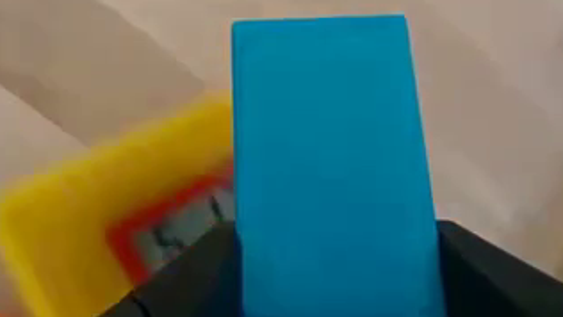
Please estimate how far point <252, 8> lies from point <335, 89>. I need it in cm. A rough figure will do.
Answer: 14 cm.
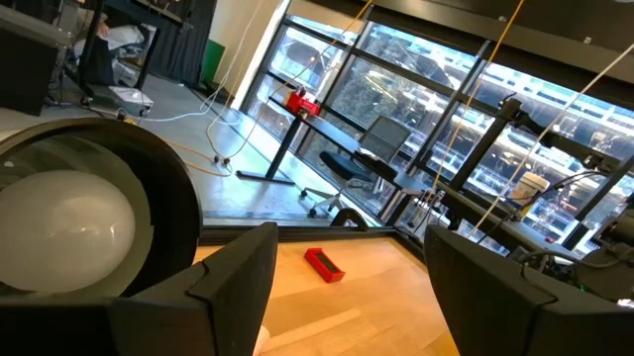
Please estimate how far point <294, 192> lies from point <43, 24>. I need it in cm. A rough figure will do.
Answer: 231 cm.
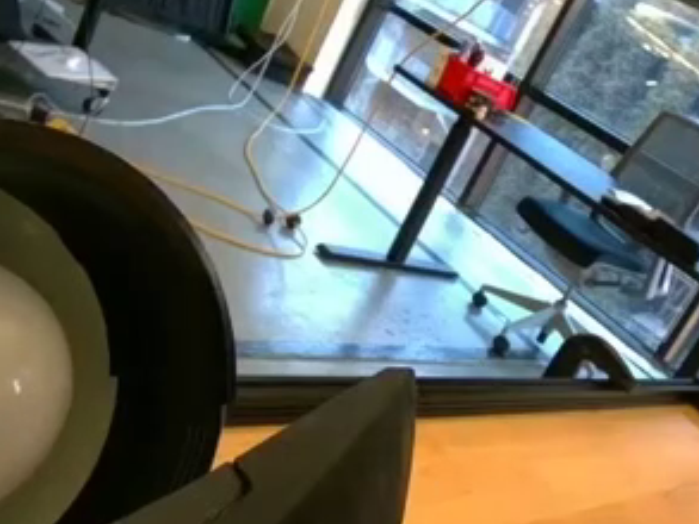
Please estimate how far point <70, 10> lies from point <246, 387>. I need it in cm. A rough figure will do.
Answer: 359 cm.
